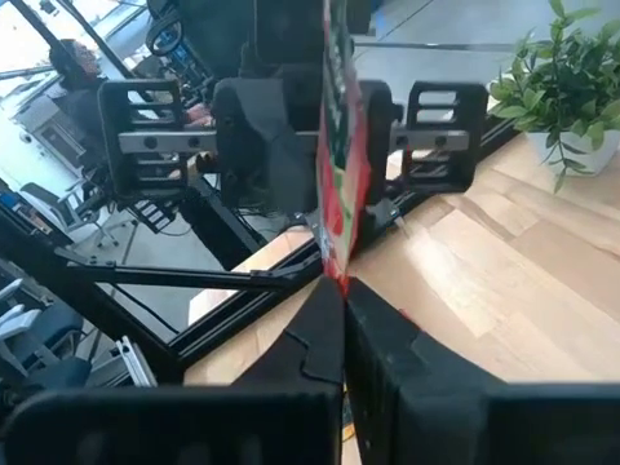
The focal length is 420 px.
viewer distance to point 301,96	20.7 cm
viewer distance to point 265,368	6.2 cm
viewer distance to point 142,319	63.2 cm
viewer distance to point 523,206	49.5 cm
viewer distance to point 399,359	6.7 cm
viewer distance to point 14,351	199.4 cm
